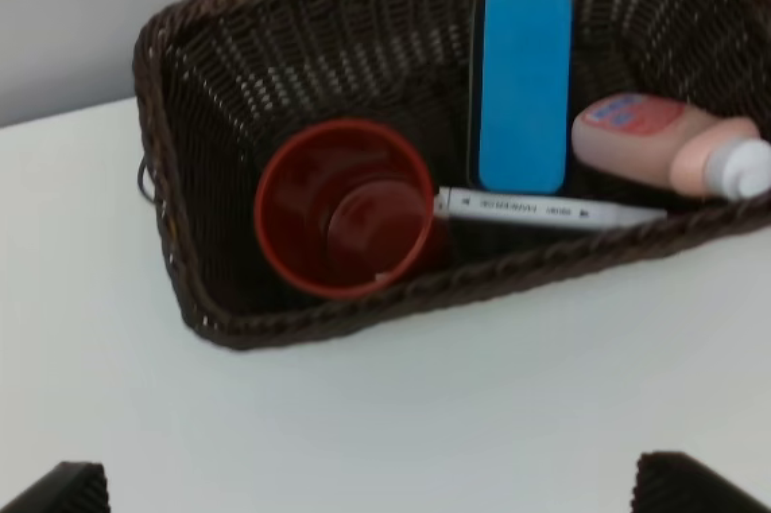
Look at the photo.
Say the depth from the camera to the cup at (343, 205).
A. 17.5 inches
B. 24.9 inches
A
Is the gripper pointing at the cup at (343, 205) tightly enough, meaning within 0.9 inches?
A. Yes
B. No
B
